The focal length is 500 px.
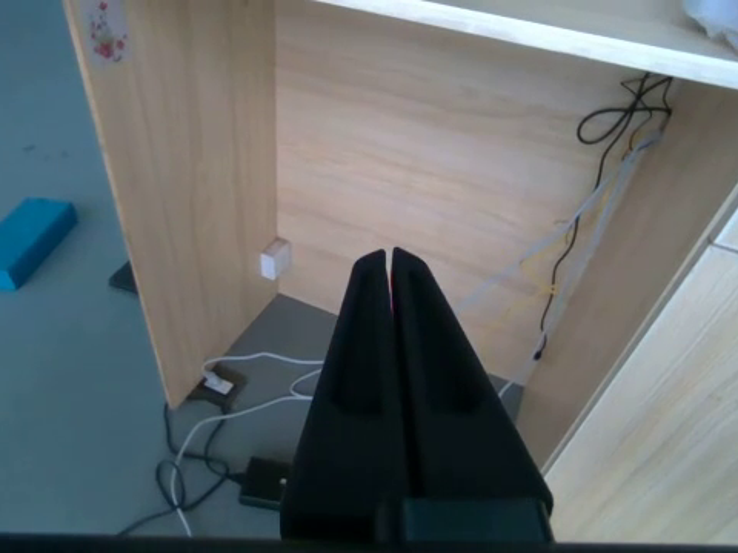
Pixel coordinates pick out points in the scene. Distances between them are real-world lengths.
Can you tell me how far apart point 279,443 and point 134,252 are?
54.2 centimetres

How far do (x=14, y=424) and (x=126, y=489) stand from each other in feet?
1.04

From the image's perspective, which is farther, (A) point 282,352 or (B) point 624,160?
(A) point 282,352

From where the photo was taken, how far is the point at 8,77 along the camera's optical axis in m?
2.15

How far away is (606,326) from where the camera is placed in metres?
0.71

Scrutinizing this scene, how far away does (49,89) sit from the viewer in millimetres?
2096

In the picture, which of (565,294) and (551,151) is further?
(565,294)

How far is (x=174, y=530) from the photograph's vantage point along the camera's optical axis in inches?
39.19

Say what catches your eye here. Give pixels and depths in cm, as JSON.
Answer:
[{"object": "blue box", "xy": [16, 243], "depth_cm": 140.0}]

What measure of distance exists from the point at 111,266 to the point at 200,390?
517mm

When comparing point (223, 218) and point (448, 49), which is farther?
point (223, 218)

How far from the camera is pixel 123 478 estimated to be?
1051mm

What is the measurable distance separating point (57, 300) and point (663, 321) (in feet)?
4.65

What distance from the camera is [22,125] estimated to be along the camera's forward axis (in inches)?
75.27

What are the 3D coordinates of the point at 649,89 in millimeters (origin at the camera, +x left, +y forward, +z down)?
(-457, 841, -303)

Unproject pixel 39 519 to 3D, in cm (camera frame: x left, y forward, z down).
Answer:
(65.2, 97.8, 48.3)

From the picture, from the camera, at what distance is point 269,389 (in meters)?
1.23

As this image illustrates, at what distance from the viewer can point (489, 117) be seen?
0.96 meters
